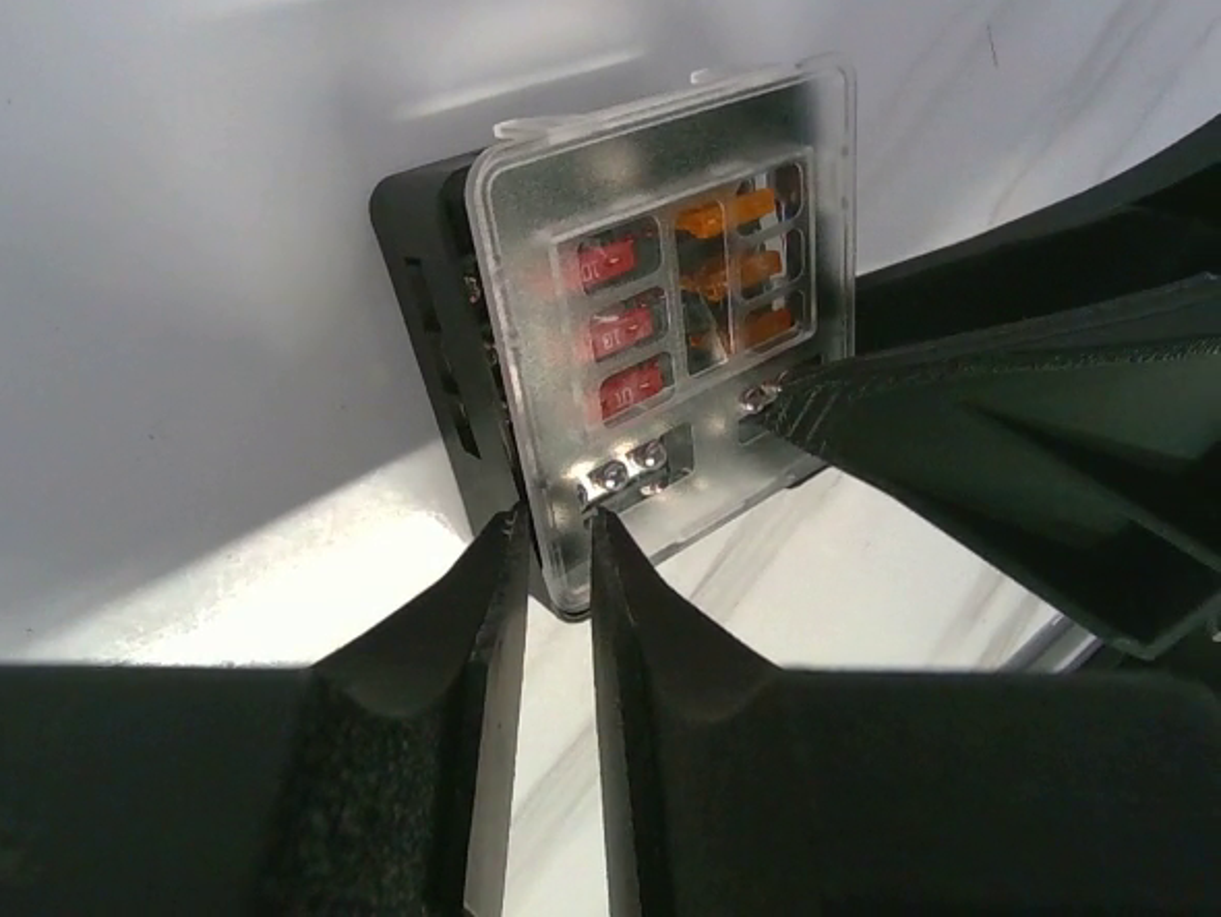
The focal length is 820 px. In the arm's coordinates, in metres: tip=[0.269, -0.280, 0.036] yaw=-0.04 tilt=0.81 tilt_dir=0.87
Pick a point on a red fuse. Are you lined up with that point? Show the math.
Red fuse: pixel (630, 388)
Going straight down, the gripper lands at: (539, 516)
Error right in the image ≈ 0.010 m
Error up in the image ≈ 0.025 m
Image right, in the arm's axes = (cos(yaw), sin(yaw)) = (cos(-0.04), sin(-0.04)) = (0.999, -0.040)
Image up, in the arm's axes = (-sin(yaw), cos(yaw)) = (0.040, 0.999)
Move = error right * image right + error up * image up = 0.010 * (0.999, -0.040) + 0.025 * (0.040, 0.999) = (0.011, 0.025) m
Target = tip + move = (0.269, -0.280) + (0.011, 0.025) = (0.280, -0.255) m
Distance to move = sqrt(0.011^2 + 0.025^2) = 0.027 m
Lined up (within 0.02 m)? 0.027 >= 0.02, so no
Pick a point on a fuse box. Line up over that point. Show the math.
Fuse box: pixel (615, 276)
Going straight down, the gripper lands at: (539, 516)
Error right in the image ≈ 0.005 m
Error up in the image ≈ 0.044 m
Image right, in the arm's axes = (cos(yaw), sin(yaw)) = (cos(-0.04), sin(-0.04)) = (0.999, -0.040)
Image up, in the arm's axes = (-sin(yaw), cos(yaw)) = (0.040, 0.999)
Move = error right * image right + error up * image up = 0.005 * (0.999, -0.040) + 0.044 * (0.040, 0.999) = (0.007, 0.044) m
Target = tip + move = (0.269, -0.280) + (0.007, 0.044) = (0.276, -0.236) m
Distance to move = sqrt(0.007^2 + 0.044^2) = 0.045 m
Lined up before the move (within 0.02 m)? 0.045 >= 0.02, so no
